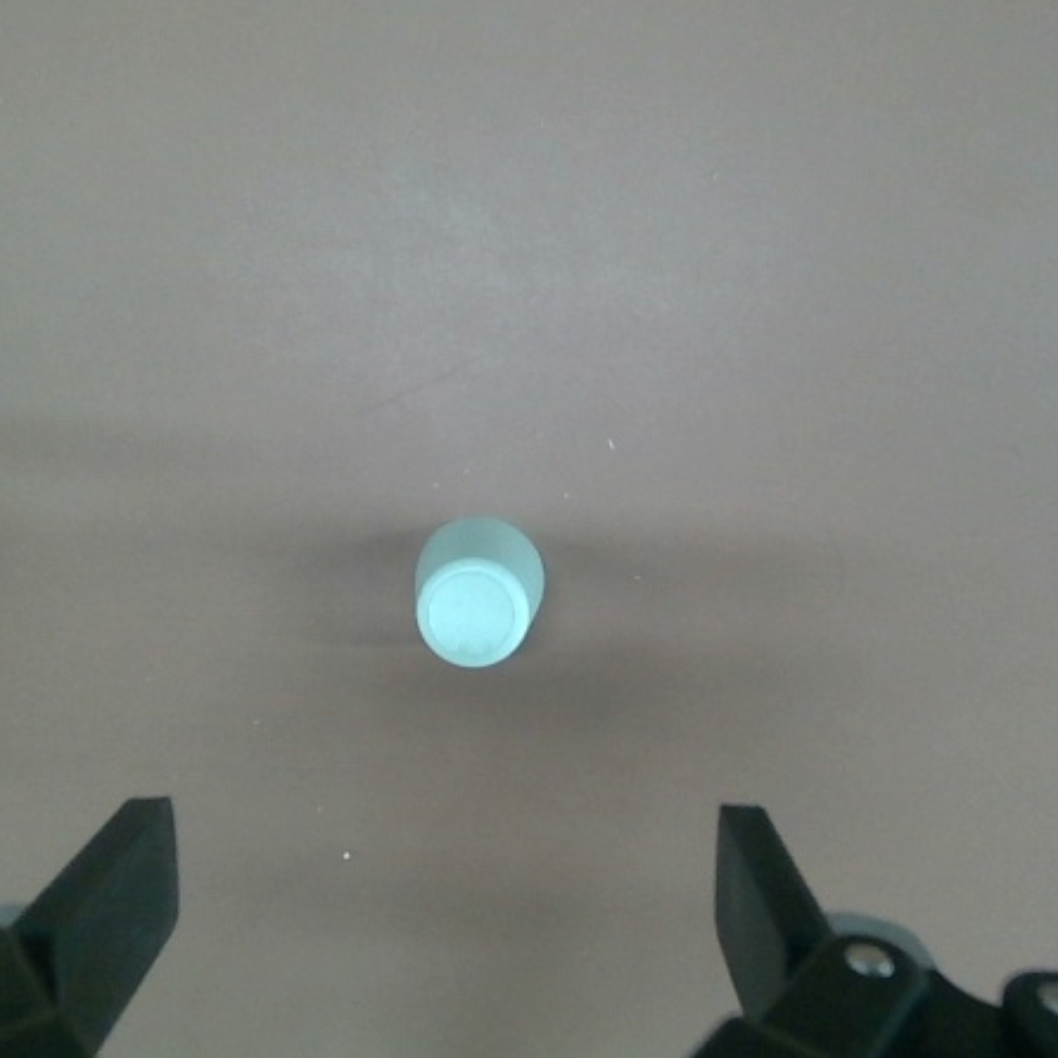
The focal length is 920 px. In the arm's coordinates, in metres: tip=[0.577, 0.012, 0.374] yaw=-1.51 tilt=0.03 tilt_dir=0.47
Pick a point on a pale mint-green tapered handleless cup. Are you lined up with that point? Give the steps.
Pale mint-green tapered handleless cup: pixel (480, 577)
Where the gripper would land: (496, 559)
Error right in the image ≈ -0.007 m
Error up in the image ≈ -0.008 m
Image right, in the arm's axes = (cos(yaw), sin(yaw)) = (cos(-1.51), sin(-1.51)) = (0.061, -0.998)
Image up, in the arm's axes = (-sin(yaw), cos(yaw)) = (0.998, 0.061)
Move = error right × image right + error up × image up = -0.007 × (0.061, -0.998) + (-0.008) × (0.998, 0.061) = (-0.008, 0.006) m
Goal = tip + move = (0.577, 0.012) + (-0.008, 0.006) = (0.569, 0.018) m
Distance to move = √((-0.008)² + 0.006²) = 0.010 m
Lined up (within 0.02 m)? 0.010 < 0.02, so yes
